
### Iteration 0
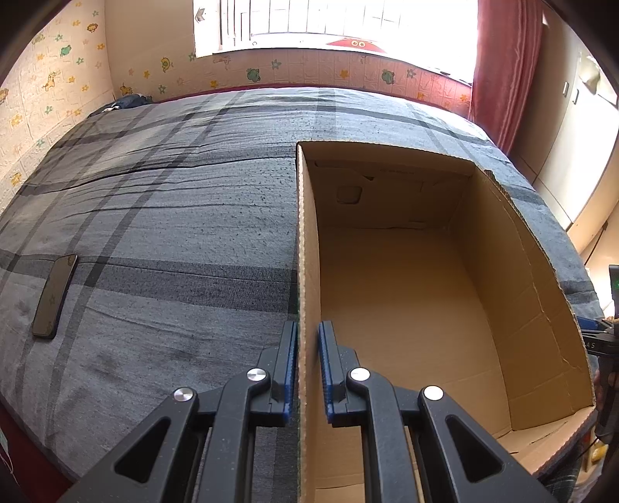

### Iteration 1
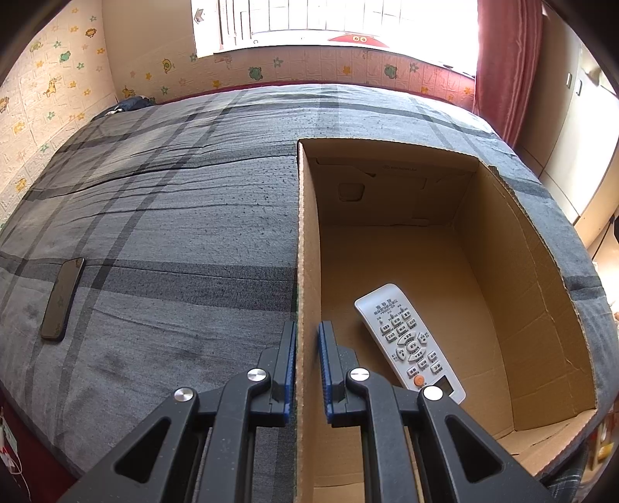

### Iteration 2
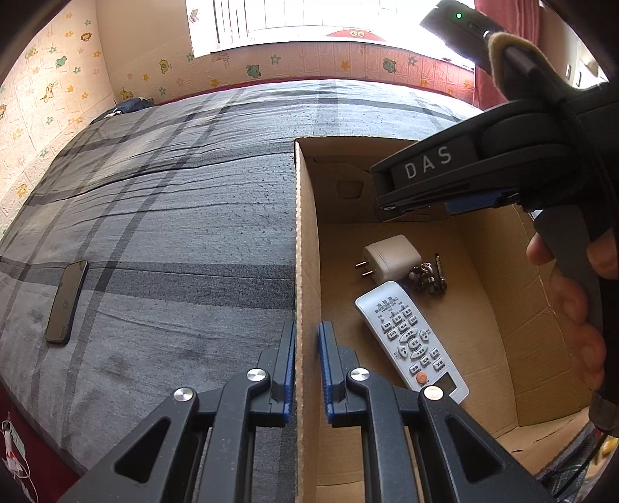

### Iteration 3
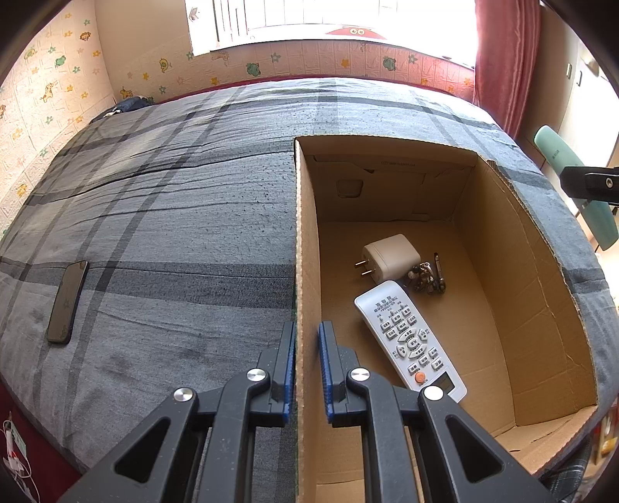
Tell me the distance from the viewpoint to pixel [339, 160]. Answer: 8.7 inches.
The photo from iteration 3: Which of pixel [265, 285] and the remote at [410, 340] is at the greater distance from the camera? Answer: Pixel [265, 285].
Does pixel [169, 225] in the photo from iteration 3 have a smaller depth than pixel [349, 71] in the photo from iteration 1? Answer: Yep.
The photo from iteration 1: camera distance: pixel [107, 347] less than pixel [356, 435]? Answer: Nope.
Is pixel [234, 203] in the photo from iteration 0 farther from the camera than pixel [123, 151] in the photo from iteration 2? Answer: Nope.
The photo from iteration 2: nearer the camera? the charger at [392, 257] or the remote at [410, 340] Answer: The remote.
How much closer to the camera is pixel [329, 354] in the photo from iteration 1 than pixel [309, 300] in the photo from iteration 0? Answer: 1.1 inches.
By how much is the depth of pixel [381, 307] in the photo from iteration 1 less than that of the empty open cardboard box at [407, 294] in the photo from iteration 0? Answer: 1.4 inches.
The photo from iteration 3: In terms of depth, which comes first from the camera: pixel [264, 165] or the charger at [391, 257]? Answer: The charger at [391, 257].
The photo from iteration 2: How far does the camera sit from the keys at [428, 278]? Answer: 8.4 inches.
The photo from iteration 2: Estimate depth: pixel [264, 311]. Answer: 8.9 inches.
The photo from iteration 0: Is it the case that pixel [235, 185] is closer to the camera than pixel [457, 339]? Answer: Nope.
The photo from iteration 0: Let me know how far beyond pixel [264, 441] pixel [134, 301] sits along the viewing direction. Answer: 2.8 inches.
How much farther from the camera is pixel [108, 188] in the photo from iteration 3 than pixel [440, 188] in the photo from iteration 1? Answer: 6.2 inches.
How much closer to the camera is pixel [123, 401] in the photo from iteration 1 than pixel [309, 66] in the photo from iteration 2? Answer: 28.6 inches.
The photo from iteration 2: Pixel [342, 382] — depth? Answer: 3.0 inches.
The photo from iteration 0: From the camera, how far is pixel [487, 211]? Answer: 8.0 inches.
